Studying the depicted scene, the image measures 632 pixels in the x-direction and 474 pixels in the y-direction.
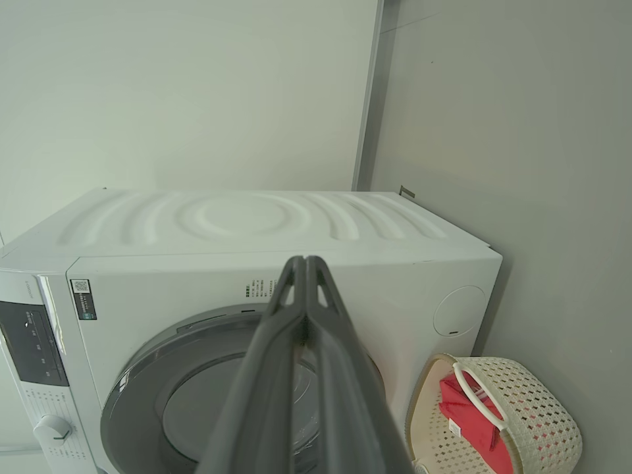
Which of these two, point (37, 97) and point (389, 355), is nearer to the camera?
point (389, 355)

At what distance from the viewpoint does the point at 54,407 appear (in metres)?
0.45

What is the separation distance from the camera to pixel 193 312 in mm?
454

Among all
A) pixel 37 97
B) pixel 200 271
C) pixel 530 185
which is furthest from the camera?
pixel 37 97

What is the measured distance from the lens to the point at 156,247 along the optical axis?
18.48 inches

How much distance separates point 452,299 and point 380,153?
645 millimetres

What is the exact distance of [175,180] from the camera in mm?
931

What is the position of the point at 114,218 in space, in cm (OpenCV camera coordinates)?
(-36.2, -3.4, 56.0)

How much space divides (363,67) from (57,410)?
3.381ft

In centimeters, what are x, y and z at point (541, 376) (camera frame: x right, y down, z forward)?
(35.4, 22.0, 50.9)

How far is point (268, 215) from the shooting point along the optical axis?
63.3cm

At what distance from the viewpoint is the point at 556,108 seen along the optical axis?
53.2cm

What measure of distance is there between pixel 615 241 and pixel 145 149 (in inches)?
39.11

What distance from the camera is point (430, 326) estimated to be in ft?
1.78

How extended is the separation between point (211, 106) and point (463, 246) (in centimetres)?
72.4

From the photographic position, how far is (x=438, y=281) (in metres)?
0.51

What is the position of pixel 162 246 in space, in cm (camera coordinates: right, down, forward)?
(-23.0, 1.3, 47.1)

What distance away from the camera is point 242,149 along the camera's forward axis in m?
0.95

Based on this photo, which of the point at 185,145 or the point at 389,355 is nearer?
the point at 389,355

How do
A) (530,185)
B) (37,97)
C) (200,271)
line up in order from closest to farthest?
(200,271), (530,185), (37,97)

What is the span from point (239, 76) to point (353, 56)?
31.3cm

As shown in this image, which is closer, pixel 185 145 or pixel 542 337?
pixel 542 337

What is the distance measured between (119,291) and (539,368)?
63.9cm
